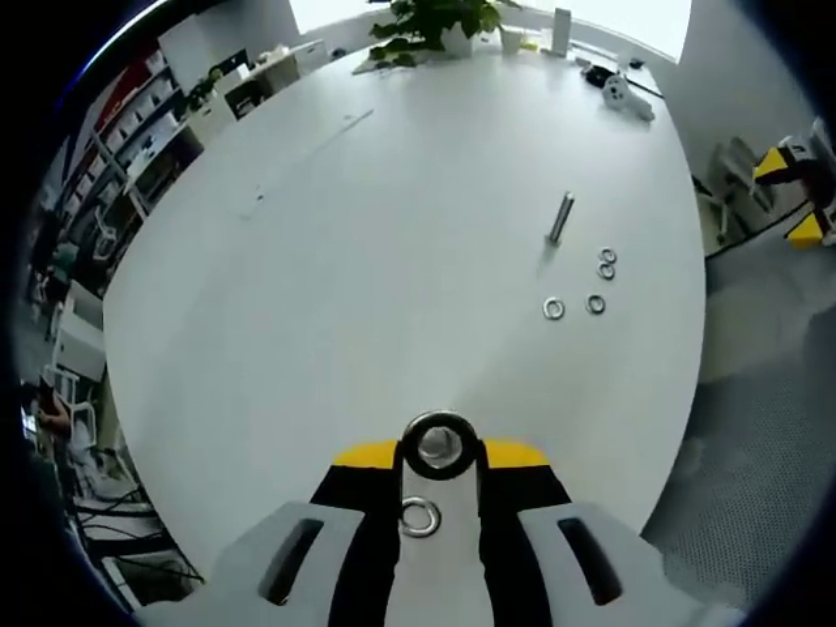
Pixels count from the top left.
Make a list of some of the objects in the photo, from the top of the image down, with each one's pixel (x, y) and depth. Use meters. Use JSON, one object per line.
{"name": "metal bolt", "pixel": [568, 200], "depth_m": 0.184}
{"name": "metal bolt", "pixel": [439, 447], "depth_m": 0.181}

